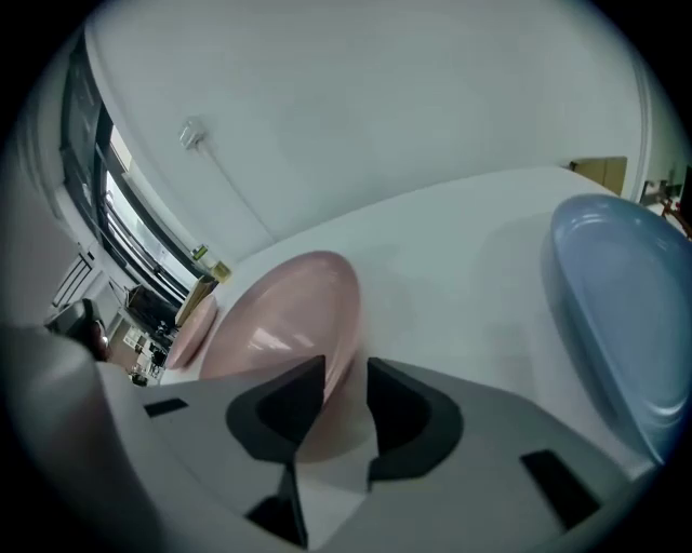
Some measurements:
Measured in 3D, the distance from the spot at (328, 143) to the spot at (334, 230) is 23.8 cm.
The z-distance from the camera to the spot at (368, 293) is 19.7 cm.
In camera coordinates, the spot at (478, 208) has a depth of 20.2 cm.
The image puts the spot at (383, 337) at a depth of 14.9 cm.
Measured from the camera, the spot at (328, 143) is 34.9 cm away.
The distance between the lens and the spot at (334, 230) is 37.4 cm.
The spot at (383, 337) lies at a distance from the spot at (332, 134) of about 46.3 cm.
From the viewpoint, the spot at (335, 180) is farther than the spot at (332, 134) by approximately 8.9 cm.
